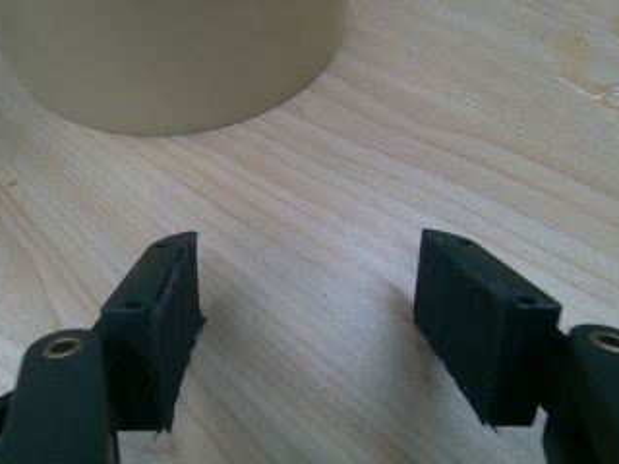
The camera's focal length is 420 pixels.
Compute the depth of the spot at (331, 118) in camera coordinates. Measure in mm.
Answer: It's roughly 144mm from the lens.
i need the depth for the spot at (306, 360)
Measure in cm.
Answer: The depth is 10.2cm.
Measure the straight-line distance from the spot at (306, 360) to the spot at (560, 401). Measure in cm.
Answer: The distance is about 5.3cm.
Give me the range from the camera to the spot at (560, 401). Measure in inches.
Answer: The camera is 2.6in from the spot at (560, 401).
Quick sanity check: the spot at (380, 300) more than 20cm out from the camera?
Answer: no
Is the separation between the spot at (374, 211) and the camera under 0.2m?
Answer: yes
